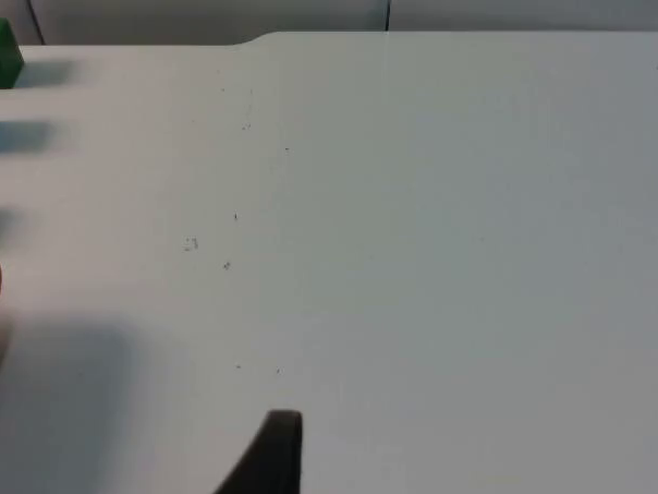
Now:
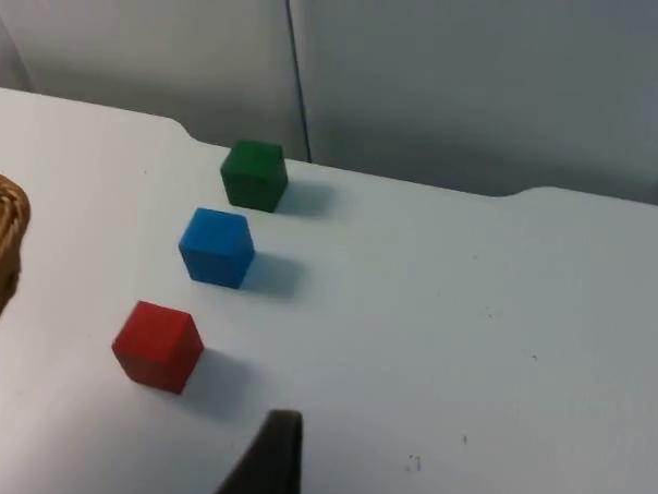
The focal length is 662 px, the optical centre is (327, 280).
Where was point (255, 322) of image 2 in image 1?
[9, 175]
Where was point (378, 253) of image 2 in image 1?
[127, 102]
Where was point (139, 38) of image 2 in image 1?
out of view
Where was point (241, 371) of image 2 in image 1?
[1, 215]
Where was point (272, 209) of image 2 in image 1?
[11, 86]
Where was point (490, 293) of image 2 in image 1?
[239, 113]
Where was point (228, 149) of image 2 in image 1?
out of view
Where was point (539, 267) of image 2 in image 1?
[278, 88]
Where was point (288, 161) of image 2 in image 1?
[21, 46]
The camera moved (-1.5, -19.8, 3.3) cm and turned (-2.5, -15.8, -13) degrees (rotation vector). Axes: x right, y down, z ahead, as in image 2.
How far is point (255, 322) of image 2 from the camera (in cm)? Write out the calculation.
Match in image 1: (9, 175)
Lens distortion: small
Corrected for the turn = (9, 175) rotated by (2.5, 15.8, 13) degrees = (240, 111)
Parallax in y = 111 - 322 = -211 px
Pixels from centre = 111 - 280 = -169 px
Depth = (focal length × move down - pixels from centre × move ahead) / parallax = (662 × (-19.8) - (-169) × 3.3) / (-211) = (-13107.6 - (-557.7)) / (-211) = -12549.9 / (-211) = 59.5 cm
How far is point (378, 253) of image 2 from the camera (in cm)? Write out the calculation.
Match in image 1: (127, 102)
Lens distortion: small
Corrected for the turn = (127, 102) rotated by (2.5, 15.8, 13) degrees = (359, 58)
Parallax in y = 58 - 253 = -195 px
Pixels from centre = 58 - 280 = -222 px
Depth = (focal length × move down - pixels from centre × move ahead) / parallax = (662 × (-19.8) - (-222) × 3.3) / (-195) = (-13107.6 - (-732.6)) / (-195) = -12375 / (-195) = 63.5 cm
